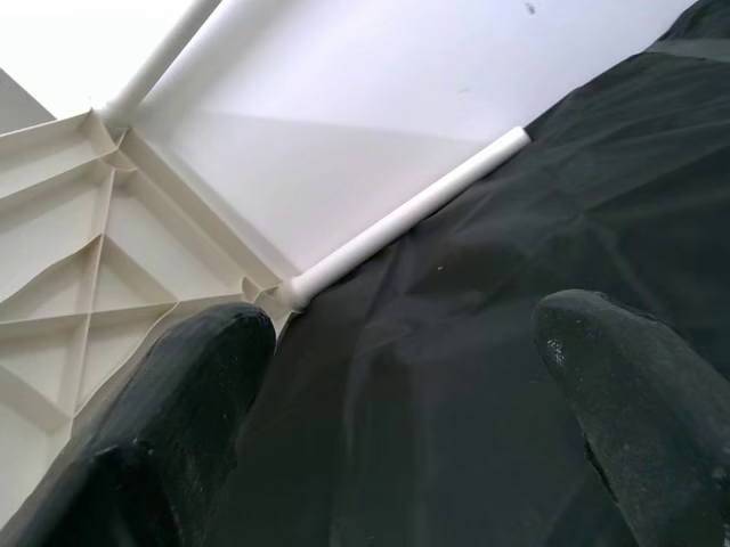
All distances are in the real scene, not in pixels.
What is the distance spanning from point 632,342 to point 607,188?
0.912 feet

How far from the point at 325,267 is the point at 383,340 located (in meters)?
0.350

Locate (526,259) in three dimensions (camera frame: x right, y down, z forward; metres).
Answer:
(0.104, -0.004, 0.304)

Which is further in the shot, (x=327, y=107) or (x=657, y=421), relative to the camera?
(x=327, y=107)

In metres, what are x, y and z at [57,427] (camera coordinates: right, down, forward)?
(-0.237, 0.124, 0.351)

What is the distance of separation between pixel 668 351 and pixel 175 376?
2.83 inches

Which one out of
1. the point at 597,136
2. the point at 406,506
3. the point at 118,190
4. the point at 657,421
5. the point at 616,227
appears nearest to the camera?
the point at 657,421

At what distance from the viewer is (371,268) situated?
1.964 feet

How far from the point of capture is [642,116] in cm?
38.6

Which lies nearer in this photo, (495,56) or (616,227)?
(616,227)

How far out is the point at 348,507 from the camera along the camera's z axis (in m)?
0.215

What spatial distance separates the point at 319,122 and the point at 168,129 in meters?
0.220

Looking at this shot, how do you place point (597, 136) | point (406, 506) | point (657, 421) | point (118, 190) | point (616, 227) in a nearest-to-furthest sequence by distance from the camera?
point (657, 421)
point (406, 506)
point (616, 227)
point (597, 136)
point (118, 190)

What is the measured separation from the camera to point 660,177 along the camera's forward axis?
0.279 m

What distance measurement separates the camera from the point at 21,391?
0.345 metres

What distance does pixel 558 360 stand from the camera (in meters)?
0.094

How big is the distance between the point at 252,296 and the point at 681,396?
0.614 meters

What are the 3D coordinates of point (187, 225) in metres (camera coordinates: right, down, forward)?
(-0.238, -0.053, 0.611)

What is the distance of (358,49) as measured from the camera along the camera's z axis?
589 millimetres

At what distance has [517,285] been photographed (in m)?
0.283

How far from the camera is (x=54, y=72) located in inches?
23.69

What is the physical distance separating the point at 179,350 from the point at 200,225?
606 mm

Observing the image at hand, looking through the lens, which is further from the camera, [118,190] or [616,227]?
[118,190]
